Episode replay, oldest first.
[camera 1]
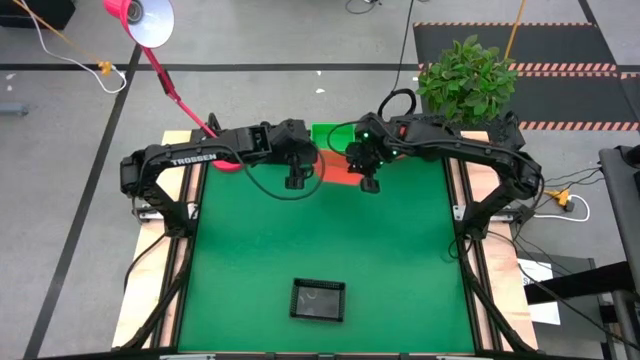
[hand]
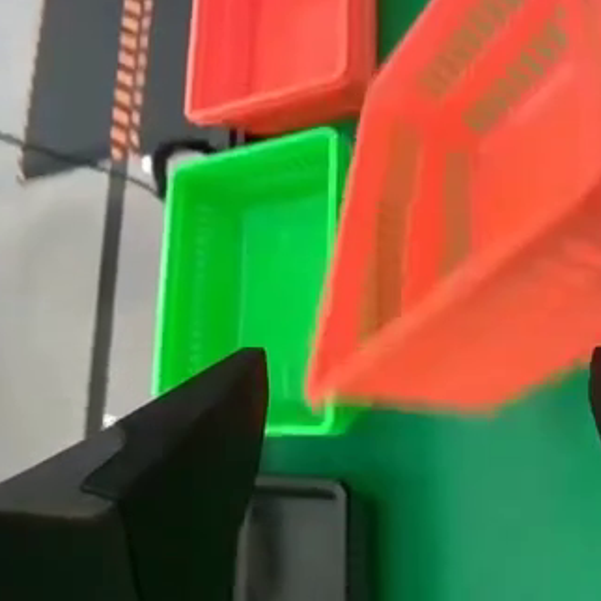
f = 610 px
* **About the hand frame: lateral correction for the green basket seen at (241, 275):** Left: 3.8 inches.
